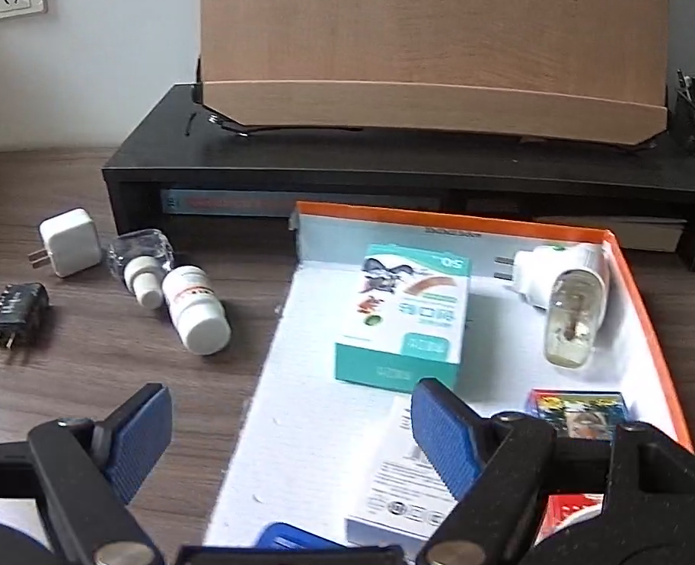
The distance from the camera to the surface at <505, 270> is 390 mm.
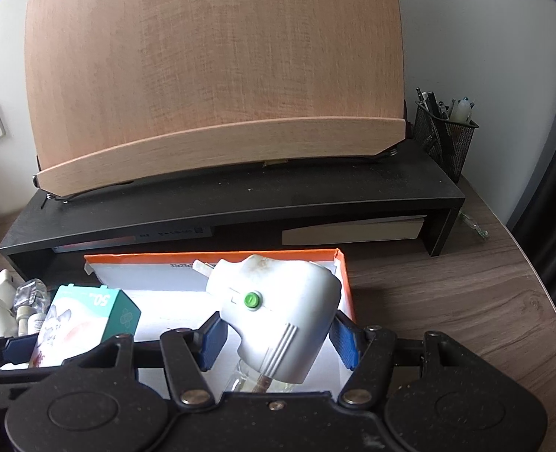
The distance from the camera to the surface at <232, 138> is 223 mm.
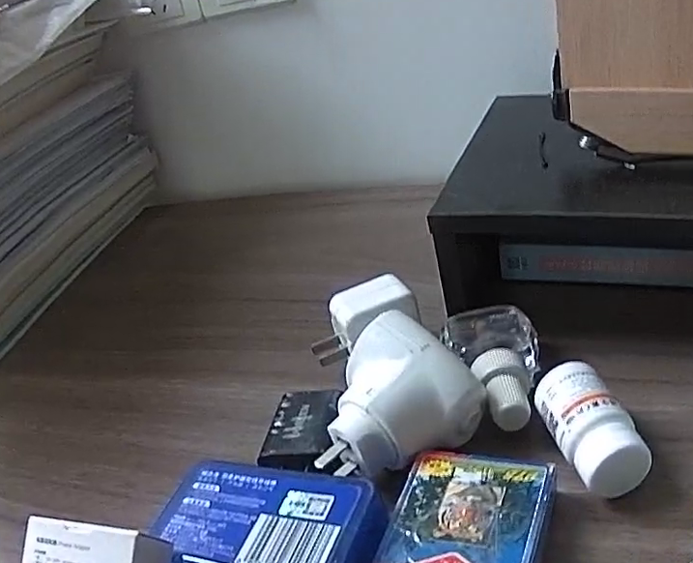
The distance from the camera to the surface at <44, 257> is 544 mm.
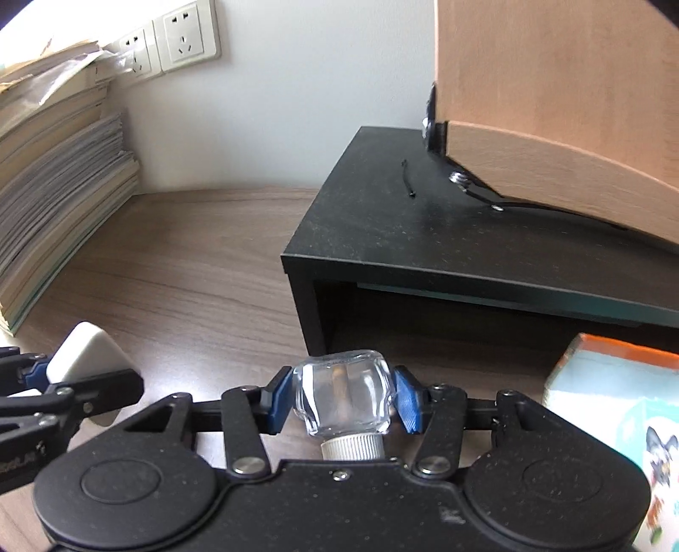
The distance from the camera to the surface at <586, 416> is 133 mm.
